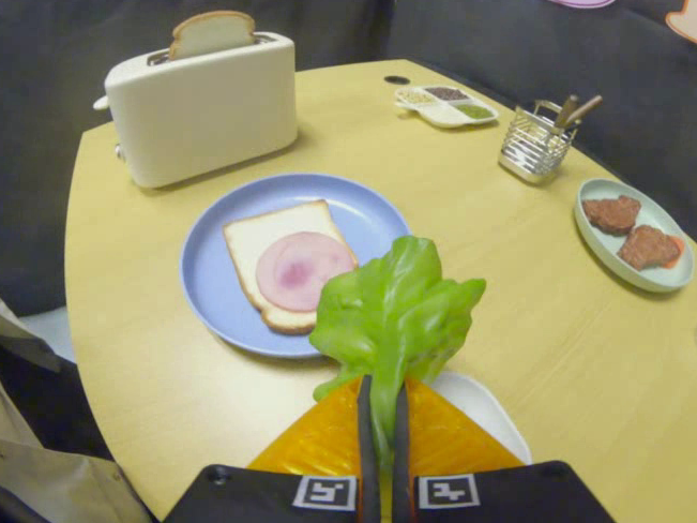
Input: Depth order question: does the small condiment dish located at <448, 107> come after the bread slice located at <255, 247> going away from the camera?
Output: Yep.
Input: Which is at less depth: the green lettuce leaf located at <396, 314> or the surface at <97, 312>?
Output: The green lettuce leaf located at <396, 314>.
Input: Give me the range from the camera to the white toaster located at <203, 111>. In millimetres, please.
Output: About 330 millimetres.
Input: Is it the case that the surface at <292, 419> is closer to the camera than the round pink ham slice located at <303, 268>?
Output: Yep.
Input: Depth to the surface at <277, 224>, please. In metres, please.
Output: About 0.320 metres.
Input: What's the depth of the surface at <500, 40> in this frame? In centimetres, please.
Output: About 56.3 centimetres.
